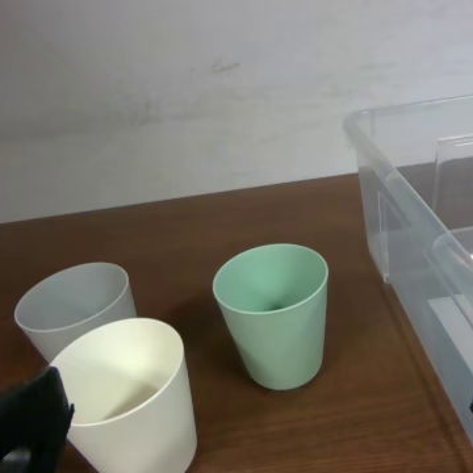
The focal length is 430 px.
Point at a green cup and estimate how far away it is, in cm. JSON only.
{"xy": [270, 283], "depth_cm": 32.7}
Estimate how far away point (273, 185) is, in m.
0.63
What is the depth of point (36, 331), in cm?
26.6
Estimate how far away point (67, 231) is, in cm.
58.9
